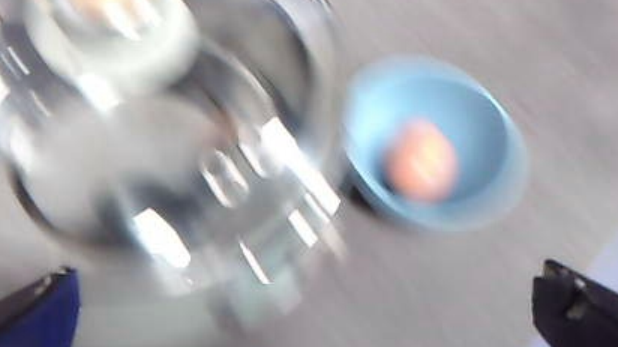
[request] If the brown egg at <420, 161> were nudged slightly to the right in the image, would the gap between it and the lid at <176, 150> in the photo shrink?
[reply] no
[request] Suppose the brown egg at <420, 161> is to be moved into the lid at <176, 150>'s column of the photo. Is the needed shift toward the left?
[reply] yes
